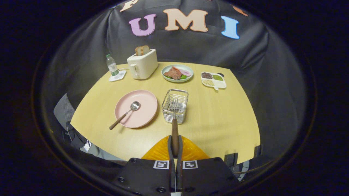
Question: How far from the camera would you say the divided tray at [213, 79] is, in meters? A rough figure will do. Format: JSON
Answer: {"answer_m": 0.51}

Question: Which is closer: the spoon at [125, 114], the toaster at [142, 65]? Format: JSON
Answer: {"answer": "spoon"}

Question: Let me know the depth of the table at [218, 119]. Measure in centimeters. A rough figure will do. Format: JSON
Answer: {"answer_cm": 35}

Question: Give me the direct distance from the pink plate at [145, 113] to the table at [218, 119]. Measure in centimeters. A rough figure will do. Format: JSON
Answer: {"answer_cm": 32}

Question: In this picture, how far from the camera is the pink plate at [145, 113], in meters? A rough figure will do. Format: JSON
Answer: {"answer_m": 0.37}

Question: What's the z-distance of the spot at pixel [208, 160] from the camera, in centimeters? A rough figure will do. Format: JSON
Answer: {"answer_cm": 6}

